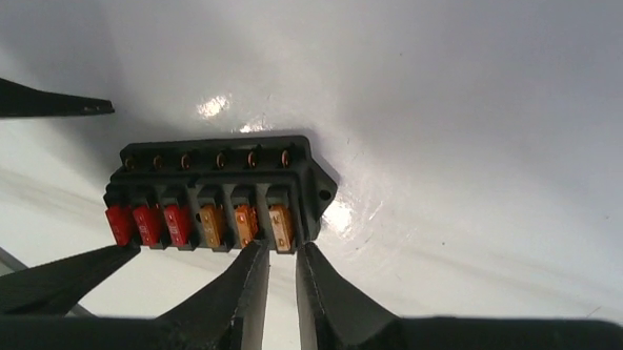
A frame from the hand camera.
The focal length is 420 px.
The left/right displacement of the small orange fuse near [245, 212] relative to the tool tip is 1.2 cm to the left.
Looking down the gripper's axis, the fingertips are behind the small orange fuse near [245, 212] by 2.3 cm.
